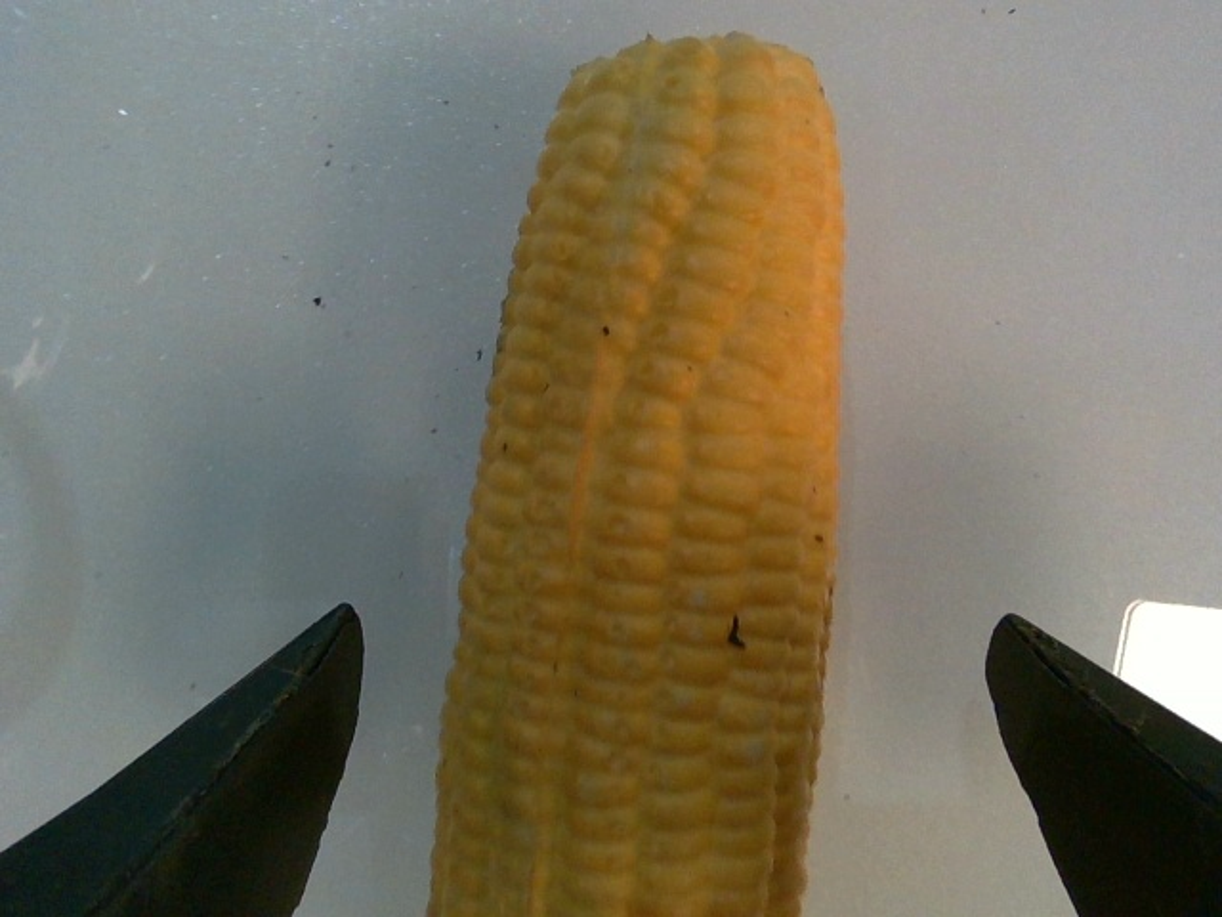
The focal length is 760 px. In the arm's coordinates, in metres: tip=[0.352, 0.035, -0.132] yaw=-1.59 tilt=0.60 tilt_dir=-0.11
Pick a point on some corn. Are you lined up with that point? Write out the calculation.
Corn: pixel (650, 518)
Going straight down, the gripper lands at: (671, 638)
Gap right in the picture ≈ -0.005 m
Gap up in the picture ≈ 0.016 m
Picture right, in the arm's axes = (cos(yaw), sin(yaw)) = (cos(-1.59), sin(-1.59)) = (-0.019, -1.000)
Picture up, in the arm's axes = (-sin(yaw), cos(yaw)) = (1.000, -0.019)
Move = gap right × picture right + gap up × picture up = -0.005 × (-0.019, -1.000) + 0.016 × (1.000, -0.019) = (0.016, 0.005) m
New position = tip + move = (0.352, 0.035) + (0.016, 0.005) = (0.368, 0.040) m
Distance to move = √(0.016² + 0.005²) = 0.017 m
Lined up (within 0.02 m)? 0.017 < 0.02, so yes
